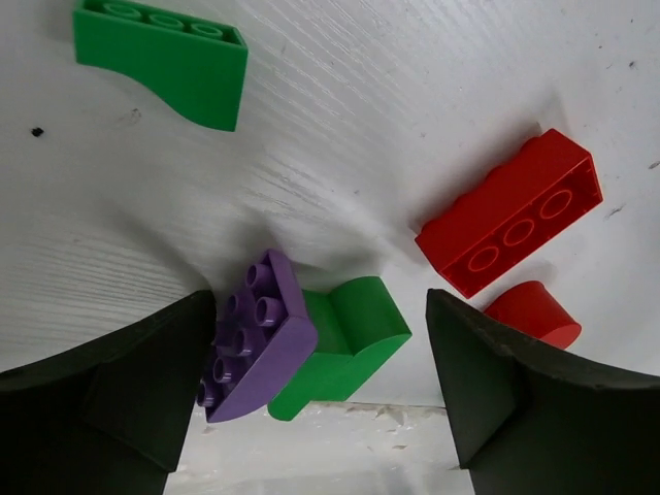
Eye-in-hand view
<question>How much distance separates the camera from the purple lego at (252, 340)? Tell me briefly.</question>
<answer>Around 12.8 cm.</answer>
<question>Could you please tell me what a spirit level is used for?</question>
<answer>A spirit level is used to check whether a surface is perfectly horizontal or vertical.</answer>
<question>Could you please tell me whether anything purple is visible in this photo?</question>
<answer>Yes, something purple is visible.</answer>
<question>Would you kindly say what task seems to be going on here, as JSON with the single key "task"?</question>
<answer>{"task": "picking up toy building bricks"}</answer>
<question>From where the camera sits, does the spot at pixel (510, 377) lie nearer than the spot at pixel (453, 397)? Return a boolean.</question>
<answer>True</answer>
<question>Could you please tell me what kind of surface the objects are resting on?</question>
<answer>A white, scuffed surface</answer>
